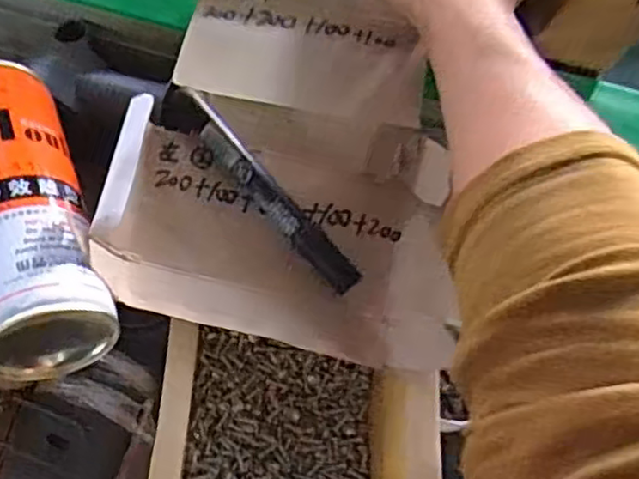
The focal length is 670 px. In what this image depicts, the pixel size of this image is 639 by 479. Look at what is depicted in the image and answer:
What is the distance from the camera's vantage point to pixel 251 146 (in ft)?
1.16

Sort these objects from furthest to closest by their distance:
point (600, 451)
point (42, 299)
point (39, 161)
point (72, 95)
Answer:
point (72, 95) → point (39, 161) → point (42, 299) → point (600, 451)

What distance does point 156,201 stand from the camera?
0.33 metres

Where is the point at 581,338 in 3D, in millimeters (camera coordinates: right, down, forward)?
(69, 28, 203)

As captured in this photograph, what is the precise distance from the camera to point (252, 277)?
0.34 meters

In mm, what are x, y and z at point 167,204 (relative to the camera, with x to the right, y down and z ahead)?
(-78, -18, 334)

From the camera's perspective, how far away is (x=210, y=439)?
356mm

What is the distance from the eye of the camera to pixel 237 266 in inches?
13.25

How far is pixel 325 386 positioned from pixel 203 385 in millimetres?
70

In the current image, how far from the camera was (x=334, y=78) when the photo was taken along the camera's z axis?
371 millimetres

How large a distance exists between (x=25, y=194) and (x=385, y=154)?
18.2cm

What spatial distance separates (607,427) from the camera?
186 millimetres

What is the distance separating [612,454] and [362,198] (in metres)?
0.20

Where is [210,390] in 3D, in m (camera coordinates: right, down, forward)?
(-0.061, 0.084, 0.366)

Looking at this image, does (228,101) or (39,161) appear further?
(228,101)

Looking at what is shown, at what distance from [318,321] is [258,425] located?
0.260ft

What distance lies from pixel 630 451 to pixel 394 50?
26.3cm

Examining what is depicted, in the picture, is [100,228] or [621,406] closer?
[621,406]

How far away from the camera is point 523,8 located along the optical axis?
1.399 feet

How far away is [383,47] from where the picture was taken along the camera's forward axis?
1.281ft

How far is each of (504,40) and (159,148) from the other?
0.16m

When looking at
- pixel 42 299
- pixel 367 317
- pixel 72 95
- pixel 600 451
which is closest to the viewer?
pixel 600 451

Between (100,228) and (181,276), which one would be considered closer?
(100,228)
